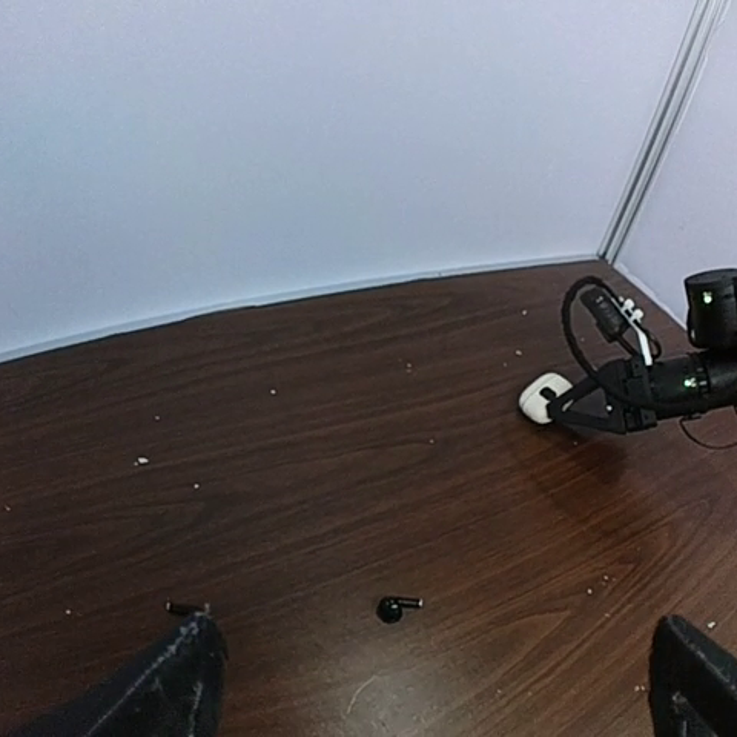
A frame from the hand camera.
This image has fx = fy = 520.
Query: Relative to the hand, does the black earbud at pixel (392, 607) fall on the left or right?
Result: left
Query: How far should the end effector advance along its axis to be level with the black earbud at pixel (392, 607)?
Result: 0.179 m
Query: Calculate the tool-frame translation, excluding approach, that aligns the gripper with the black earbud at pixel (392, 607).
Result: left by 0.030 m, down by 0.193 m
